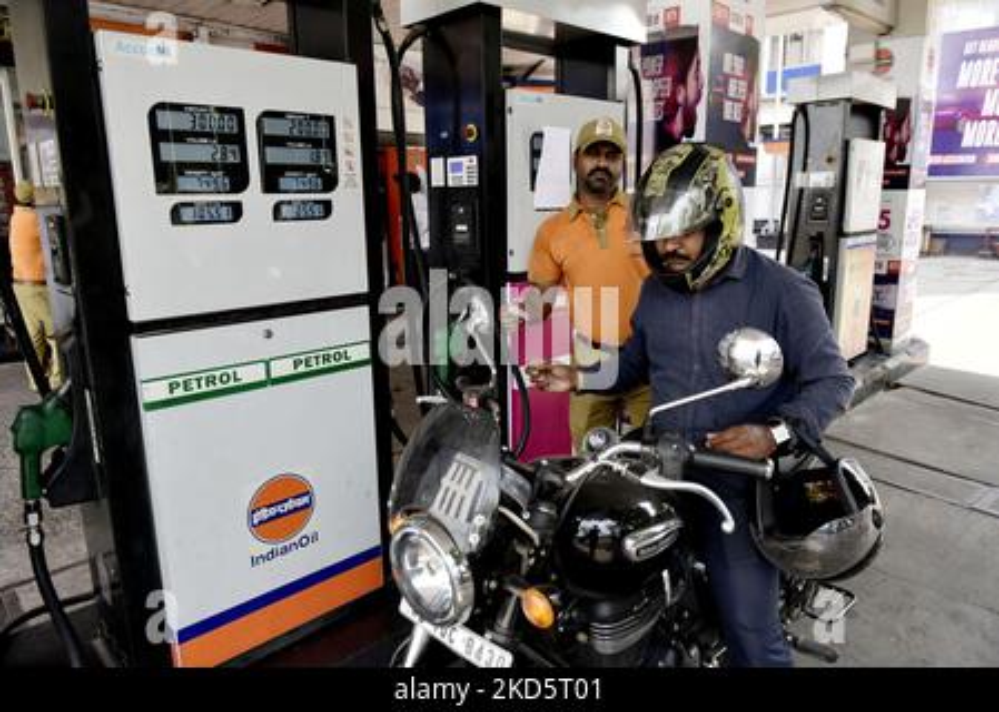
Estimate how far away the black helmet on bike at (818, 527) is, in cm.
158.5
